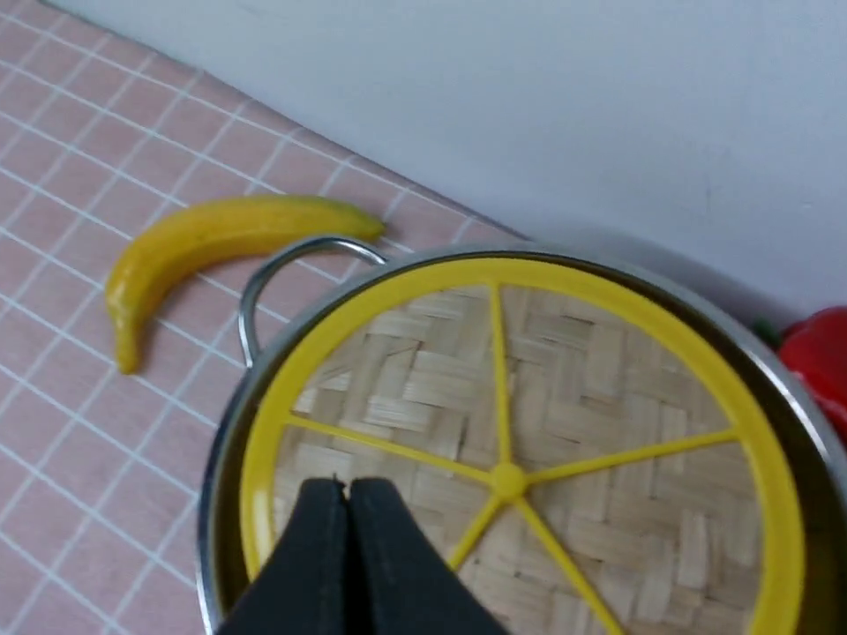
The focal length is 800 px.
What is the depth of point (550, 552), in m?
0.293
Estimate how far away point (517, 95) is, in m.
0.398
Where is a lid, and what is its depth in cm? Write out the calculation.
Position in the image: (500, 384)
Edge pixels: (249, 437), (782, 453)
Apparent size = √((782 − 249)² + (453 − 437)²) = 533 px
Real size ≈ 20.8 cm
Depth = focal length × real size / apparent size = 800 × 20.8 / 533 = 31.2 cm
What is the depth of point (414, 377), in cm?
32.9
